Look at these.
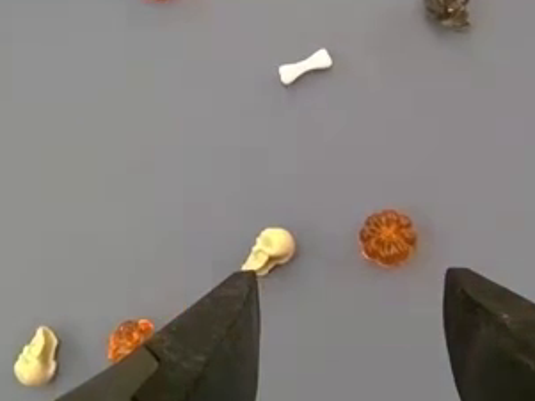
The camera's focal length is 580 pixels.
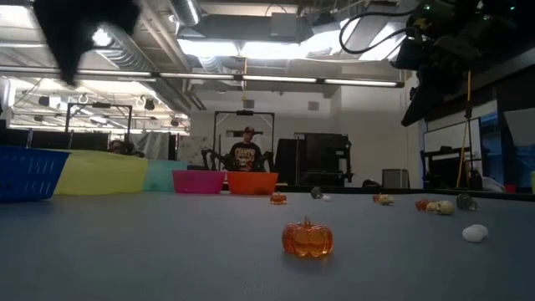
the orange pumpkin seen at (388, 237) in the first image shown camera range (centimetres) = 23.6
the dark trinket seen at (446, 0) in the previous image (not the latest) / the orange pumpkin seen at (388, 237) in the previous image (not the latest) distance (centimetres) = 11.1
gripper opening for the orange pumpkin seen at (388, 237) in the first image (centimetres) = 2.3
